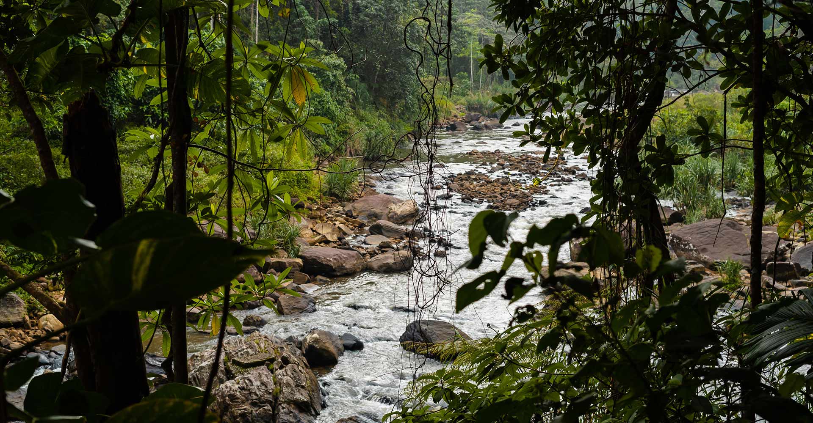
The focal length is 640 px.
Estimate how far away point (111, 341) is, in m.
3.407
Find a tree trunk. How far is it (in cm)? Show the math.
Position in the image: (179, 161)
Edge pixels: (179, 9), (179, 382)
Span in pixels = 382 - 9 = 373 px
Physical span ~ 218.2 cm
Depth = focal length * physical span / span in pixels = 640 * 218.2 / 373 = 374.4 cm
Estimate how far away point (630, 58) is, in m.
4.383
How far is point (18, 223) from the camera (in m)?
2.916
